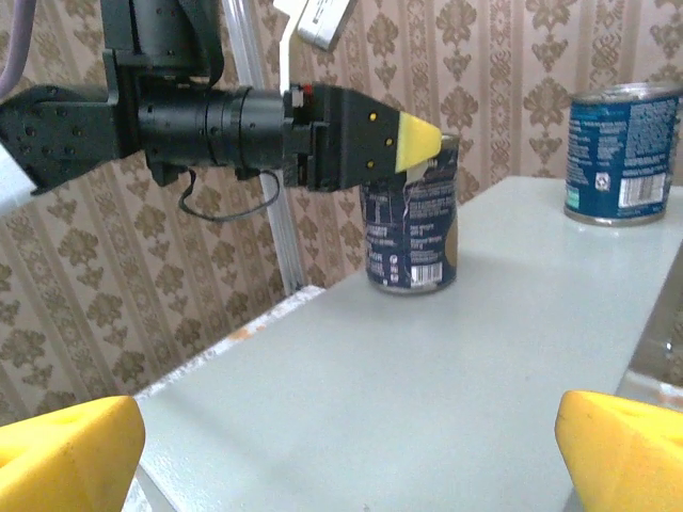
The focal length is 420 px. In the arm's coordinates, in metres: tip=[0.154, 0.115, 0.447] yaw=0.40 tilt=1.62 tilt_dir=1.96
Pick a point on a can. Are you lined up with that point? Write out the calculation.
Can: at (409, 208)
Where the gripper would land if lowered straight down: below the picture
Gap right in the picture ≈ 0.042 m
Gap up in the picture ≈ 0.202 m
Picture right, in the arm's axes = (cos(yaw), sin(yaw)) = (cos(0.40), sin(0.40)) = (0.921, 0.389)
Picture up, in the arm's axes = (-sin(yaw), cos(yaw)) = (-0.389, 0.921)
Move = gap right × picture right + gap up × picture up = 0.042 × (0.921, 0.389) + 0.202 × (-0.389, 0.921) = (-0.040, 0.202) m
Target = tip + move = (0.154, 0.115) + (-0.040, 0.202) = (0.114, 0.317) m
Distance to move = √((-0.040)² + 0.202²) = 0.206 m
Lined up (within 0.02 m)? 0.206 ≥ 0.02, so no
